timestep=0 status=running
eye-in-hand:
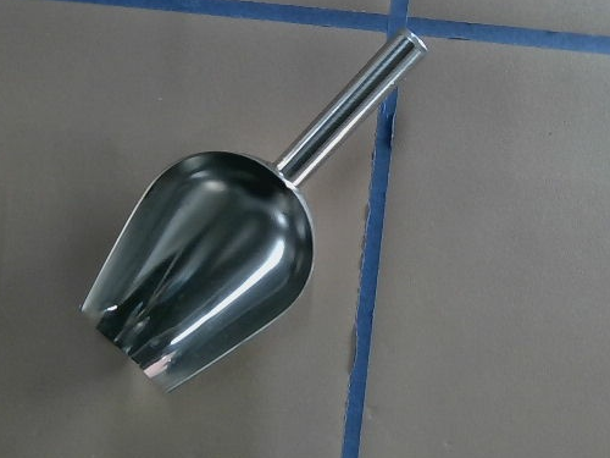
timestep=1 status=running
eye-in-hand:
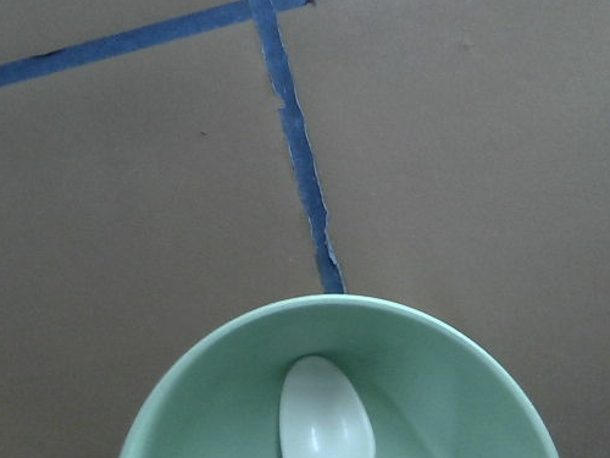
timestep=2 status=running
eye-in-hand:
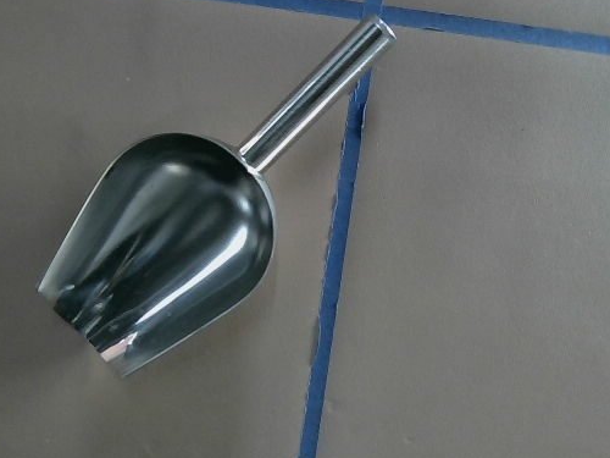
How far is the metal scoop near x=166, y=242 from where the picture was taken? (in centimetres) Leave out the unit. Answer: 30.2
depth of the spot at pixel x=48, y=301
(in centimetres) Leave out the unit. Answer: 32.1
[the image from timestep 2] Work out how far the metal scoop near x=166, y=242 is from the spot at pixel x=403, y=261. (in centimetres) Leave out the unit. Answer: 13.4
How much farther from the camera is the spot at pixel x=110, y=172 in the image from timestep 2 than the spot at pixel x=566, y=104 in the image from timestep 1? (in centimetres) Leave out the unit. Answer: 6.4
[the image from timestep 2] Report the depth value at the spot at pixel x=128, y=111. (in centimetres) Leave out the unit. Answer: 32.8
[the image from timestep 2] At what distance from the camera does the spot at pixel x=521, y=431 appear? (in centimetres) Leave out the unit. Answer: 33.3
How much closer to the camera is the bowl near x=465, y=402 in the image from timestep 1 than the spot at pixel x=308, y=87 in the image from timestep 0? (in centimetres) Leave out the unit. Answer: 14.0
